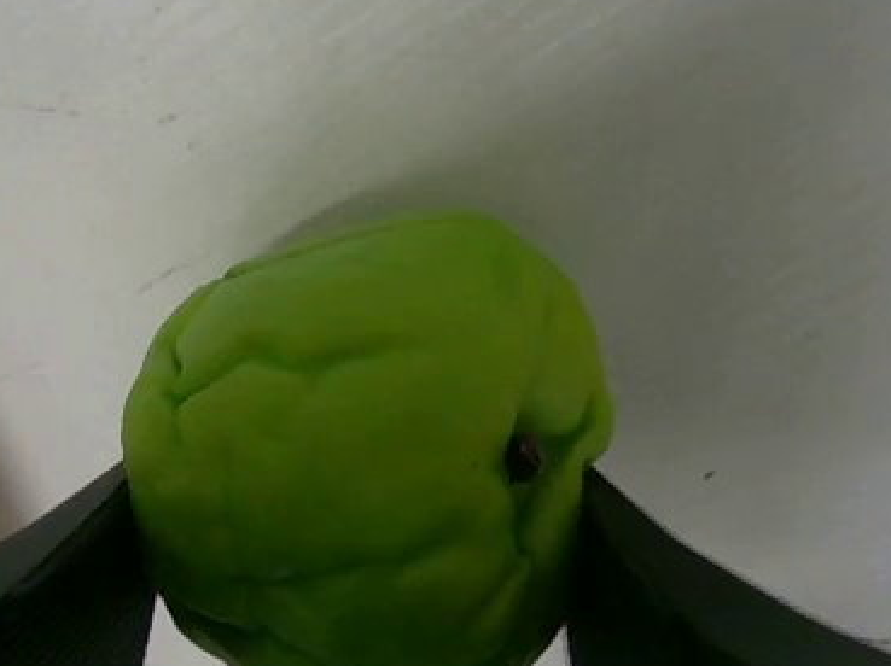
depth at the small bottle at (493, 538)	not in view
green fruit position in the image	(358, 413)
